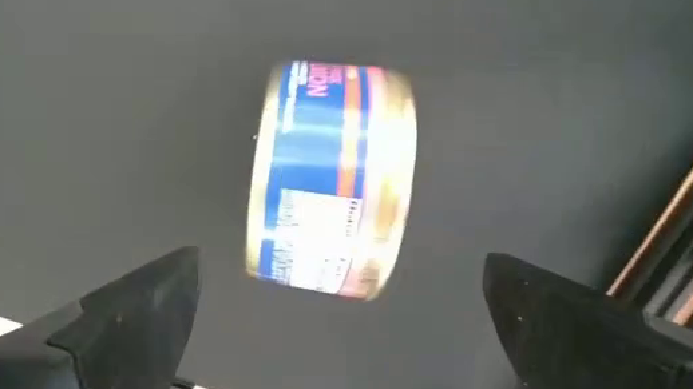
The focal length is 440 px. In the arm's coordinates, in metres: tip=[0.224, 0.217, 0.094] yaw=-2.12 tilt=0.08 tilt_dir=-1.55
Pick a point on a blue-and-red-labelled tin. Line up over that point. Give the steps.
Blue-and-red-labelled tin: at (335, 161)
Where the gripper would land: (339, 238)
Error right in the picture ≈ -0.002 m
Error up in the picture ≈ 0.022 m
Picture right, in the arm's axes = (cos(yaw), sin(yaw)) = (cos(-2.12), sin(-2.12)) = (-0.522, -0.853)
Picture up, in the arm's axes = (-sin(yaw), cos(yaw)) = (0.853, -0.522)
Move = error right × picture right + error up × picture up = -0.002 × (-0.522, -0.853) + 0.022 × (0.853, -0.522) = (0.020, -0.010) m
Goal = tip + move = (0.224, 0.217) + (0.020, -0.010) = (0.244, 0.207) m
Length of the move = √(0.020² + (-0.010)²) = 0.022 m
Lined up before moving (within 0.02 m)? 0.022 ≥ 0.02, so no
